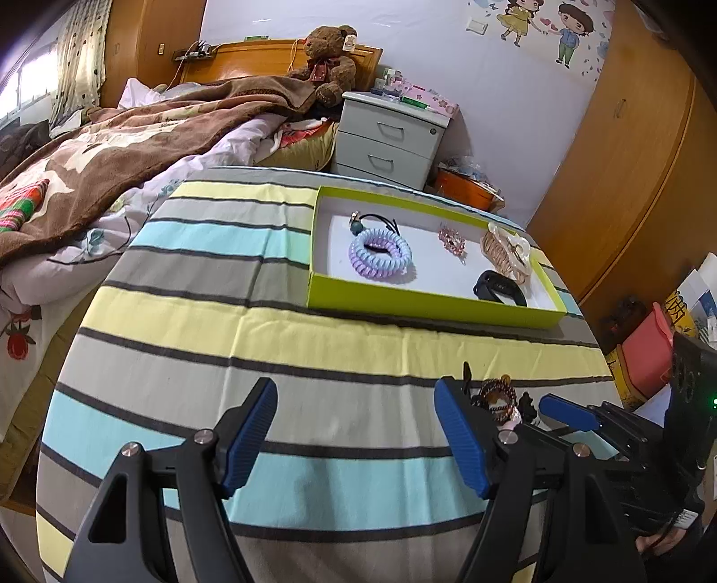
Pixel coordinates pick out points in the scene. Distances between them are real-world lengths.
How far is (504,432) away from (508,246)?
28.9cm

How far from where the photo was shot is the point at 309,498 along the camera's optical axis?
0.407ft

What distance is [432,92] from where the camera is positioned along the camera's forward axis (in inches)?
37.61

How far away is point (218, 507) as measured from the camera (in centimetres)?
4.8

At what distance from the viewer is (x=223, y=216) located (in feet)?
0.863

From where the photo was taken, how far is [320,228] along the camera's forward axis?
0.278 meters

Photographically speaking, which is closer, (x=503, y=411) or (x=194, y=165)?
(x=503, y=411)

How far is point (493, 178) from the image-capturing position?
1.206 meters

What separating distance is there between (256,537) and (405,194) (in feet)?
1.412

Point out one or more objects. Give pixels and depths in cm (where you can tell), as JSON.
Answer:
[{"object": "striped worktop", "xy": [314, 350], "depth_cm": 18.7}, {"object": "bed", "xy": [135, 148]}]

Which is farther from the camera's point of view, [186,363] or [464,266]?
[464,266]

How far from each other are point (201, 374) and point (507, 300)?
0.297 m

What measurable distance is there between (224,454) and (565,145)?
1.662 m

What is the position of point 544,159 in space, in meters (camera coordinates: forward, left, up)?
(1.021, -0.987, 0.773)

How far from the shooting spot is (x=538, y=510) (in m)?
0.130

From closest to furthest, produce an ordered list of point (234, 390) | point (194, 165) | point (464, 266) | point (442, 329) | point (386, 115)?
point (234, 390), point (442, 329), point (464, 266), point (194, 165), point (386, 115)

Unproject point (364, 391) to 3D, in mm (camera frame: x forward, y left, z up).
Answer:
(175, -7, -54)

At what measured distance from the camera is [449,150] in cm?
119.0
